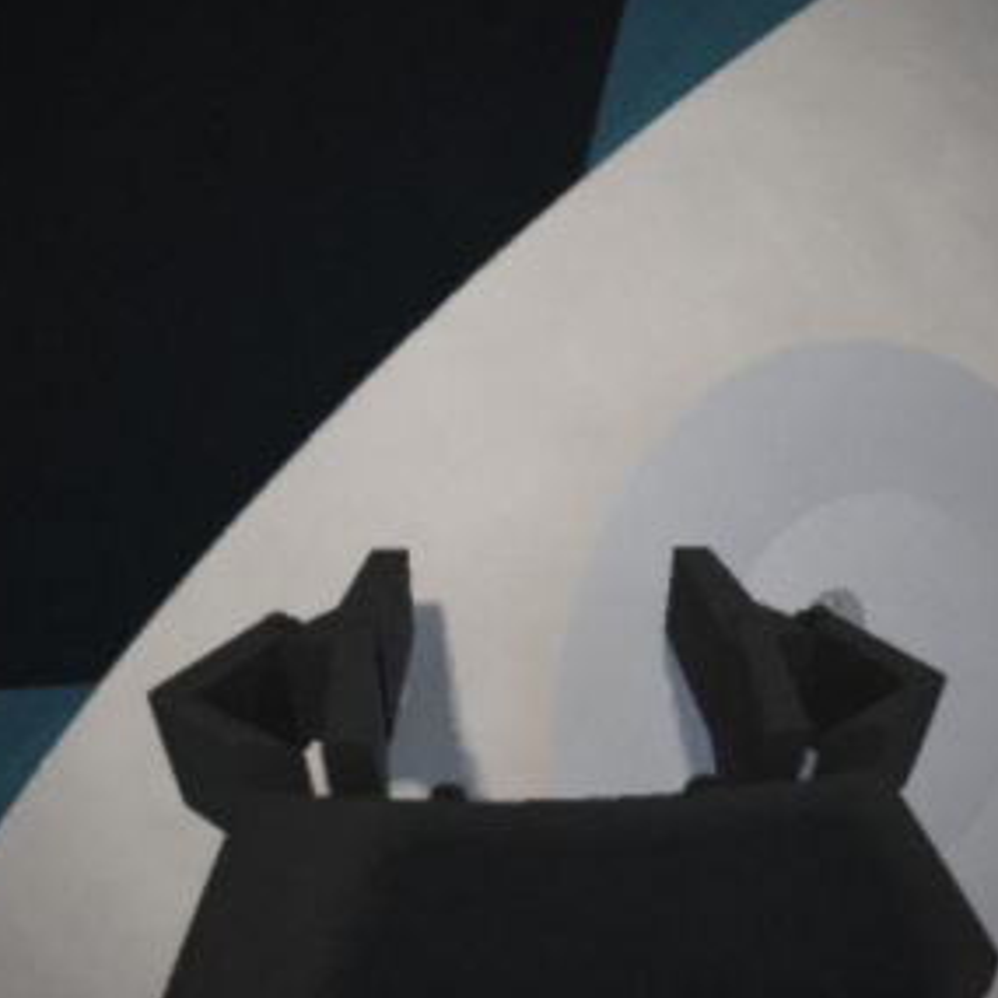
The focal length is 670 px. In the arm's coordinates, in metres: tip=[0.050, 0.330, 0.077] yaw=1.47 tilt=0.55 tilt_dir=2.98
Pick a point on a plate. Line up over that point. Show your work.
Plate: at (926, 569)
Spot straight below the gripper: (530, 600)
Offset right in the image ≈ 0.134 m
Offset up in the image ≈ 0.007 m
Image right, in the arm's axes = (cos(yaw), sin(yaw)) = (cos(1.47), sin(1.47)) = (0.101, 0.995)
Image up, in the arm's axes = (-sin(yaw), cos(yaw)) = (-0.995, 0.101)
Move = offset right × image right + offset up × image up = 0.134 × (0.101, 0.995) + 0.007 × (-0.995, 0.101) = (0.007, 0.134) m
Target = tip + move = (0.050, 0.330) + (0.007, 0.134) = (0.057, 0.464) m
Distance to move = √(0.007² + 0.134²) = 0.134 m
Lined up to begin with (within 0.02 m)? 0.134 ≥ 0.02, so no
